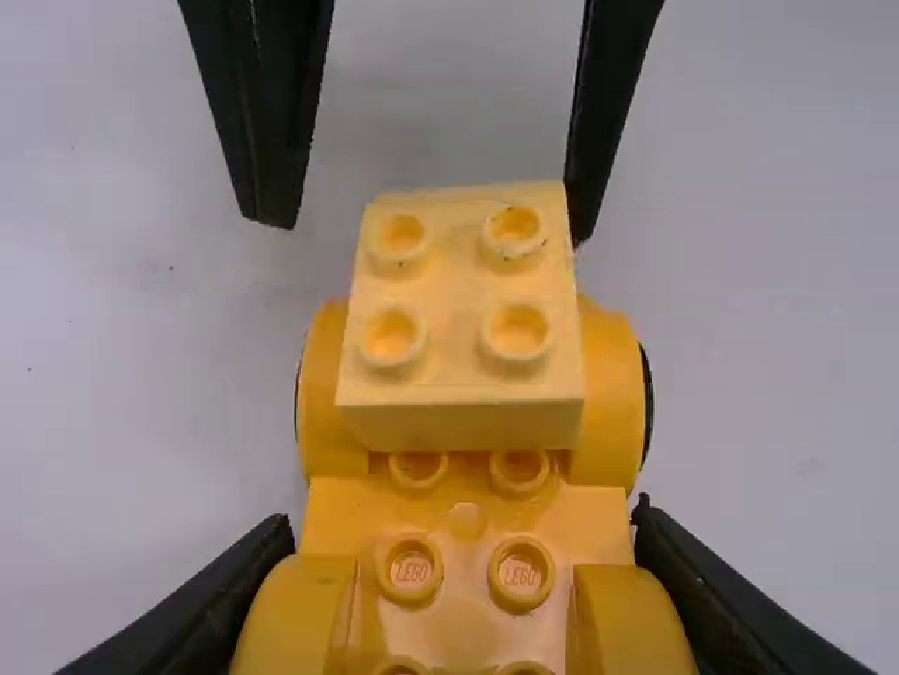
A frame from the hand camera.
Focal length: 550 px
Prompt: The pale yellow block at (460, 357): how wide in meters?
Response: Roughly 0.032 metres.

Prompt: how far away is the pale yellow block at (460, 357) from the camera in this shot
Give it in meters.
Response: I'd say 0.072 metres.

